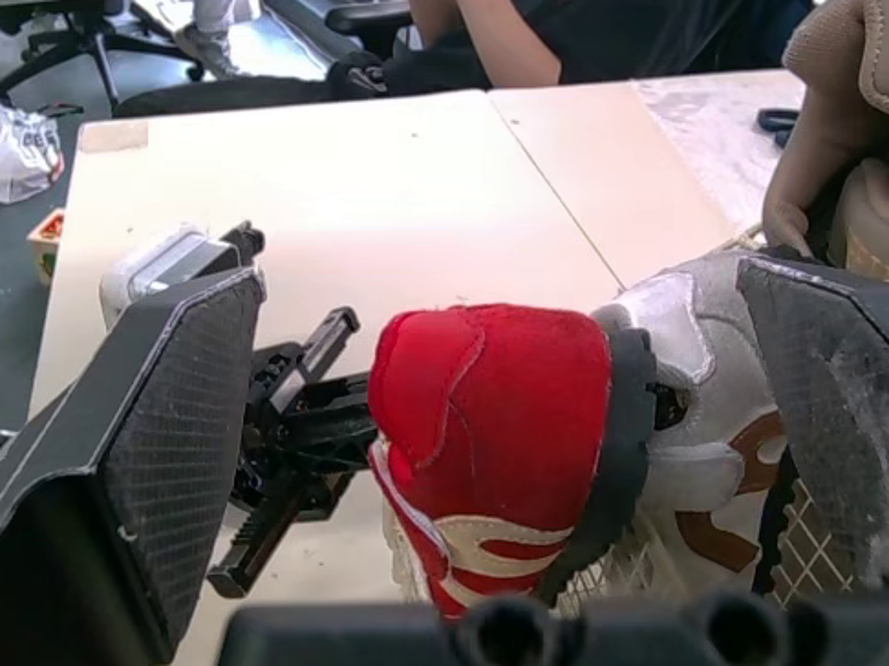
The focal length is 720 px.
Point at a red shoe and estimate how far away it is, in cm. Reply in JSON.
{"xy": [514, 414], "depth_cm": 15.8}
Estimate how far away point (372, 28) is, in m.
1.139
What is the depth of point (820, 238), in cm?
21.6
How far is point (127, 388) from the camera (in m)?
0.067
